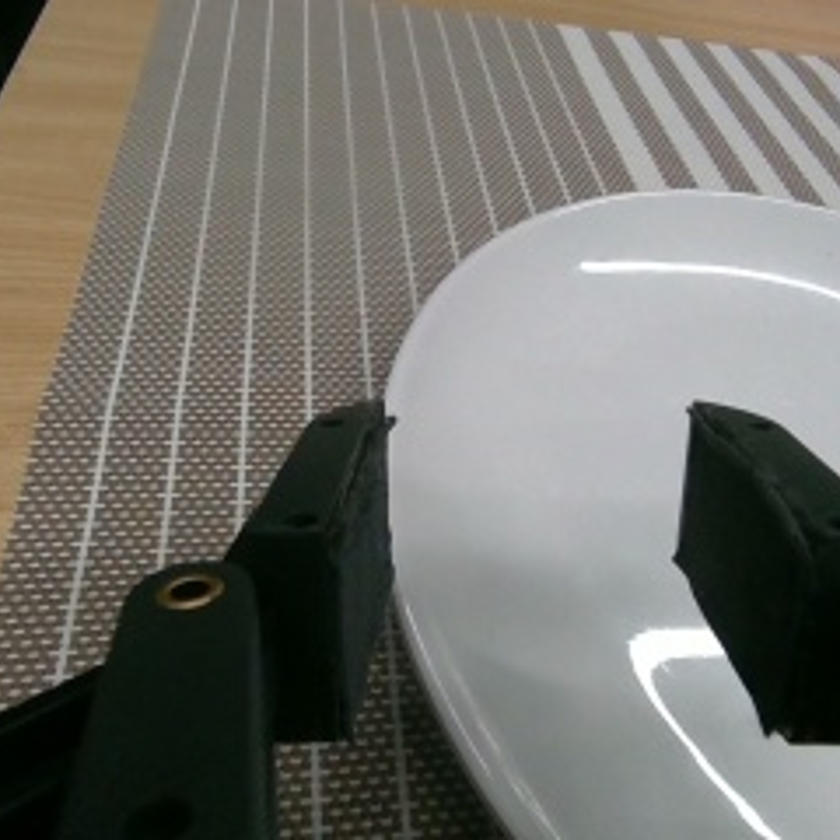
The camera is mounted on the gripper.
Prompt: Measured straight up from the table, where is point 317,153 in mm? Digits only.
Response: 0

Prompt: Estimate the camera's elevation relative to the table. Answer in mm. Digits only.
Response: 122

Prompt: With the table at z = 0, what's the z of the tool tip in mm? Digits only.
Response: 34

